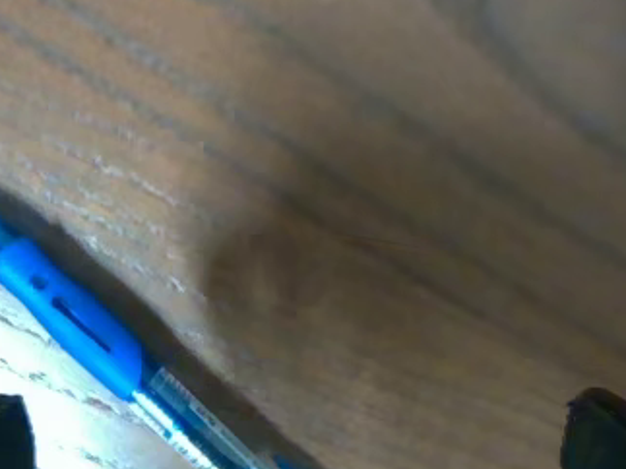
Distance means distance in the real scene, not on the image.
Checking: how far is point x=156, y=270 from point x=371, y=297?
Answer: 4.8 centimeters
Give the depth of point x=363, y=307 relative to the camera.
Answer: 14.3 centimeters
What is the depth value of point x=156, y=270?
Answer: 13.9 centimeters
Depth reading at point x=233, y=84?
Answer: 13.8 centimeters
So how far away from us is point x=82, y=431 in this picture?
Answer: 14.0 centimeters
How far does the camera sit from point x=462, y=16?
Answer: 14.0 centimeters
What's the range from the camera to point x=371, y=297?
Answer: 14.3 centimeters
